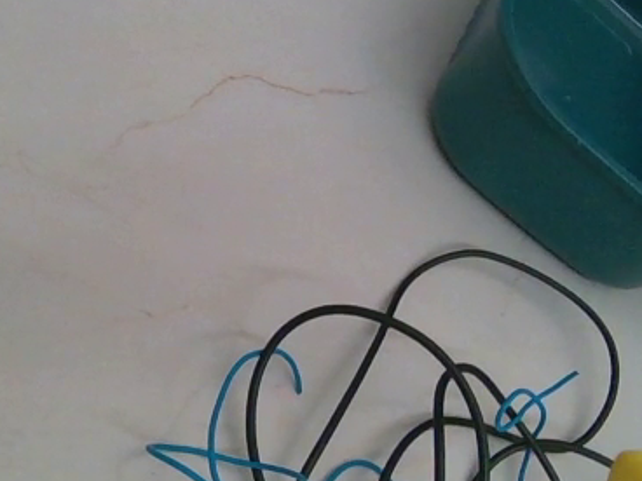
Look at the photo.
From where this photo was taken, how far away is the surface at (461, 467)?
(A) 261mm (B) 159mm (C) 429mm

A

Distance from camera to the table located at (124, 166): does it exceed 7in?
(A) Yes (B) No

A

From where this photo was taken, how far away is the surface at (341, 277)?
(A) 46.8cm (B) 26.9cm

B

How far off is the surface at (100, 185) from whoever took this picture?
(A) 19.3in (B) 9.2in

B

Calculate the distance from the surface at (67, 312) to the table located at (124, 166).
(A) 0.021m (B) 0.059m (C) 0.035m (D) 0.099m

B

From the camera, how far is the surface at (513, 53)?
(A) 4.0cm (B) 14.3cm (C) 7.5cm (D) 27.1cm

D

